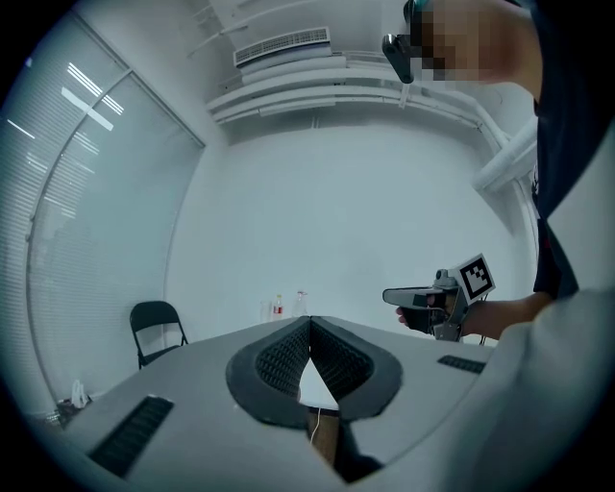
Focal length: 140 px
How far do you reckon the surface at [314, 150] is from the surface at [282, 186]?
roughly 0.50m
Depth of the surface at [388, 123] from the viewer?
roughly 1.19m
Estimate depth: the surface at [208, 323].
roughly 1.05m
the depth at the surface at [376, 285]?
roughly 0.91m
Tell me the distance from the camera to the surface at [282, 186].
roughly 1.22m
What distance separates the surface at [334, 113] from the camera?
roughly 1.36m
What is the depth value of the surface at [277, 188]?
roughly 1.23m
